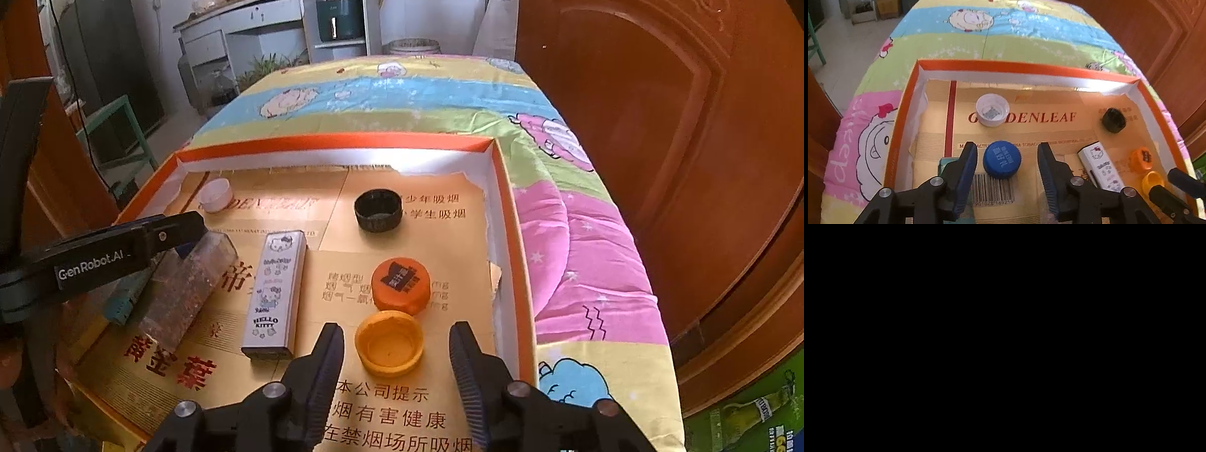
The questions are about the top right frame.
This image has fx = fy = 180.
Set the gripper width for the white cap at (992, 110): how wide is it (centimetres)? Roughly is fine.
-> 3 cm.
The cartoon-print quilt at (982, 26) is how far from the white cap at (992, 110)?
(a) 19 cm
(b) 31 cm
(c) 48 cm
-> (a) 19 cm
